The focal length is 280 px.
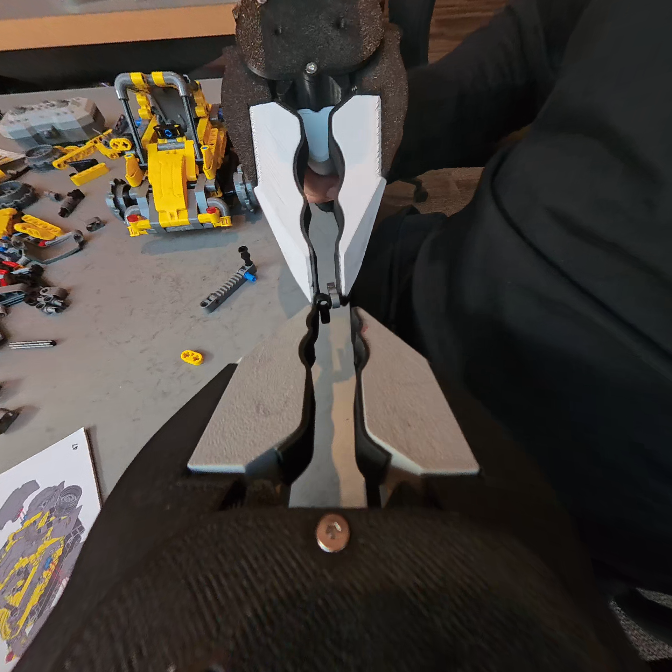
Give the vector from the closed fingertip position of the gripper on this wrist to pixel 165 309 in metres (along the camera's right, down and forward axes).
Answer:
(-0.133, -0.006, 0.068)

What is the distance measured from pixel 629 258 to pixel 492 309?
62 millimetres

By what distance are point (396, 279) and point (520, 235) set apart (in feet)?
0.547

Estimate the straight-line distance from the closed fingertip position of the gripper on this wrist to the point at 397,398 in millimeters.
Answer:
80

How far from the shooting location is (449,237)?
0.786ft

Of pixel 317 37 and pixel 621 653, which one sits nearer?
pixel 621 653

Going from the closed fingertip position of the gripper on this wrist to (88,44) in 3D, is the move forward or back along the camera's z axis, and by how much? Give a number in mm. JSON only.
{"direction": "forward", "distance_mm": 275}

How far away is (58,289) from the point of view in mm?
226

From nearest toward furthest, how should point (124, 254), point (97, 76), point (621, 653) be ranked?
point (621, 653) → point (124, 254) → point (97, 76)

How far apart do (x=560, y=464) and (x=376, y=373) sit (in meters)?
0.147

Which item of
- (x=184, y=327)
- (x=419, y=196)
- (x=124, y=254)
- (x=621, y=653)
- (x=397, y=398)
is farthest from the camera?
(x=419, y=196)

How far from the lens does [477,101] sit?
0.263 m

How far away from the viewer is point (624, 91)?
0.454ft

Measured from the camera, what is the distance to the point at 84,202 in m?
0.301

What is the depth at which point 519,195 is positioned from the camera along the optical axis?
6.96 inches

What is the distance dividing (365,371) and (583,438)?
0.449 ft

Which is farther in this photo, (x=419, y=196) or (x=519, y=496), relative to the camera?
(x=419, y=196)

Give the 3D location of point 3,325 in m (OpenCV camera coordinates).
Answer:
(-0.258, -0.008, 0.218)

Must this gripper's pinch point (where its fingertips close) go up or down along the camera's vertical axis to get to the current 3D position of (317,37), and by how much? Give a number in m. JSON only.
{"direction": "up", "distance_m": 0.129}

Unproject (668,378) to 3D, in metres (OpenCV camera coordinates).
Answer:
(0.137, 0.017, 0.116)

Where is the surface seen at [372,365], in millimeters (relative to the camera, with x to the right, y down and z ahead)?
(12, 10, 94)

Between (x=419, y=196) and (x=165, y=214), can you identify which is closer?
(x=165, y=214)

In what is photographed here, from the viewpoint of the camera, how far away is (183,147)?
0.246m

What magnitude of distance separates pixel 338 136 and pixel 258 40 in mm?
60

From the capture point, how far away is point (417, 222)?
0.376 metres

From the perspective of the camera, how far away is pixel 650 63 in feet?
0.430

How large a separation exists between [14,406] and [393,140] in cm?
28.0
